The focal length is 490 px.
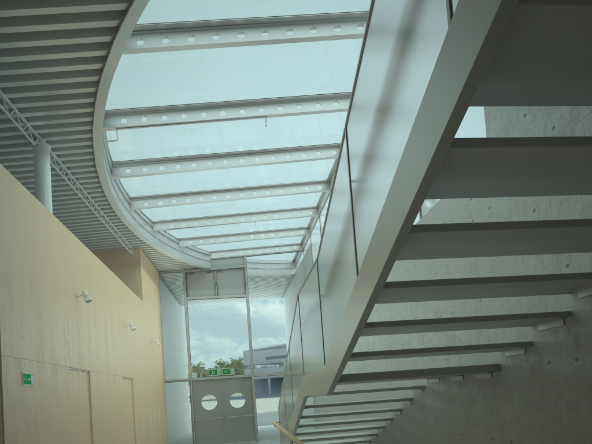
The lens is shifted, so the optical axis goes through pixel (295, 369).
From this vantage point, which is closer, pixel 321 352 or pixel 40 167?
pixel 321 352

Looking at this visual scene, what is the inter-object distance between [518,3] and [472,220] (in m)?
3.56

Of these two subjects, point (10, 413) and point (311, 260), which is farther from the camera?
point (311, 260)

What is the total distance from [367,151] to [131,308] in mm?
9612

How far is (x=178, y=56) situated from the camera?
250 inches

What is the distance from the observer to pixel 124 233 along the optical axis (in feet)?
38.3

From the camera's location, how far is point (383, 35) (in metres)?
2.29

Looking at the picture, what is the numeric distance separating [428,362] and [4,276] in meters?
4.86

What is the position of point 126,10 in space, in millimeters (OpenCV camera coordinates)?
(-1714, -3625, 4961)

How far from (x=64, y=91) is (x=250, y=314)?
405 inches

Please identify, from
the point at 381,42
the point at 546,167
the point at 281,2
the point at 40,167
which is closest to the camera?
the point at 546,167

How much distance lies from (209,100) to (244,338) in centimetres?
907

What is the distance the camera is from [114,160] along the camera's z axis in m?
8.91

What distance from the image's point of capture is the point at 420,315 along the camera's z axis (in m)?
6.21

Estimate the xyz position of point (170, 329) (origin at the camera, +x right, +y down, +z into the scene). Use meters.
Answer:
(-4.03, -1.27, 15.74)

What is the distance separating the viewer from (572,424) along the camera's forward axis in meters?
3.48

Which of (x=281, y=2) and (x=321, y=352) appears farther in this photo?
(x=281, y=2)

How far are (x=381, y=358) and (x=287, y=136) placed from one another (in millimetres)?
6423

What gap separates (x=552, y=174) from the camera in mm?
2138

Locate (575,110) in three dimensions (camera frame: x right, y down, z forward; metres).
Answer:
(1.84, -1.70, 3.24)

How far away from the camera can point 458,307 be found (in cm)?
513

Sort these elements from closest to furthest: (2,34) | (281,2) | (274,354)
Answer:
(2,34) → (281,2) → (274,354)

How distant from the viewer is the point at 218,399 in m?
15.8
